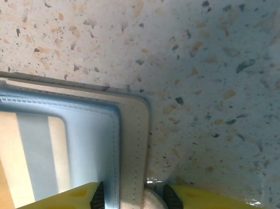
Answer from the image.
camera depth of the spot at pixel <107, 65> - 7 centimetres
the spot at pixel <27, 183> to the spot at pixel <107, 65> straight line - 7 centimetres
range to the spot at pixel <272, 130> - 7 centimetres
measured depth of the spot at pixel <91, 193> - 8 centimetres
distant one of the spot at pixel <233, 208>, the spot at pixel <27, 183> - the spot at pixel <27, 183>
